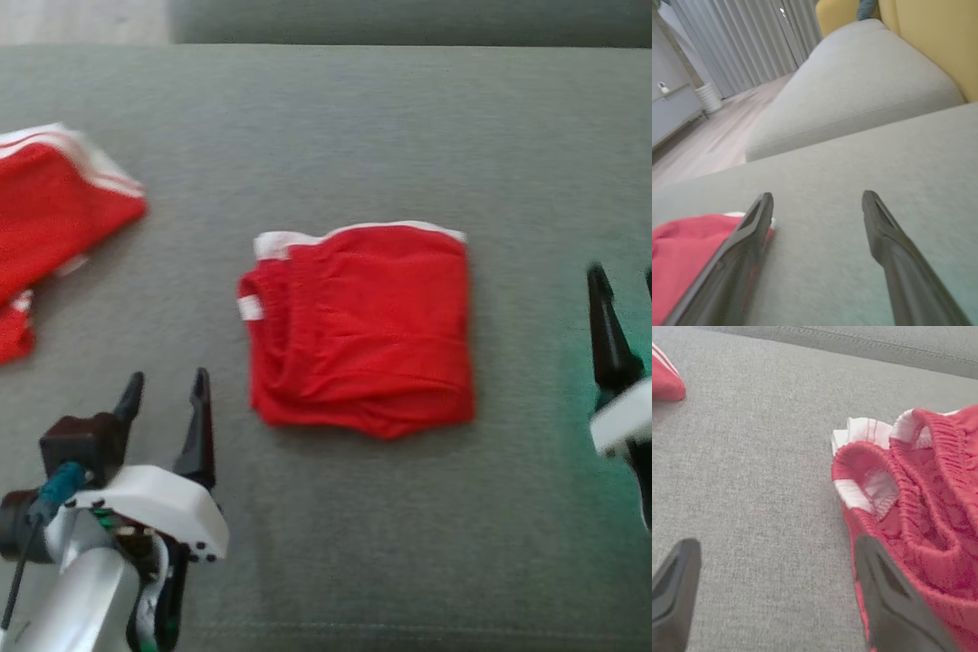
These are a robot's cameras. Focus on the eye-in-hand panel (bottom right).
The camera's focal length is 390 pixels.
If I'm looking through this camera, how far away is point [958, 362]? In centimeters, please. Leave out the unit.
60.2
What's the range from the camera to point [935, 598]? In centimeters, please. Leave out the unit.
13.6
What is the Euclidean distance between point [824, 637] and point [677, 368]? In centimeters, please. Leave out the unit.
22.0
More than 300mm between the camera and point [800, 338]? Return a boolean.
true
